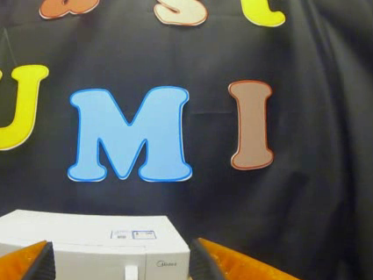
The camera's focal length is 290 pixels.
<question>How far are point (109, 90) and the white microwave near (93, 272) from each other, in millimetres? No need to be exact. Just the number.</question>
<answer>578</answer>
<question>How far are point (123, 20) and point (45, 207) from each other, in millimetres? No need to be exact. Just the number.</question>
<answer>701</answer>
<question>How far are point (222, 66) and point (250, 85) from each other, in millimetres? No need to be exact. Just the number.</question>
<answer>108</answer>
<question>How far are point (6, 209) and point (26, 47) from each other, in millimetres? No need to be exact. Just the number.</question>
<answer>598</answer>
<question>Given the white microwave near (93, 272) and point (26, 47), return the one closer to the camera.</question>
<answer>white microwave near (93, 272)</answer>
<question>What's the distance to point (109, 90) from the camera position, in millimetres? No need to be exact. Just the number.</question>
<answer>792</answer>
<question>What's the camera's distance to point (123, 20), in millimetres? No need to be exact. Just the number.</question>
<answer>828</answer>
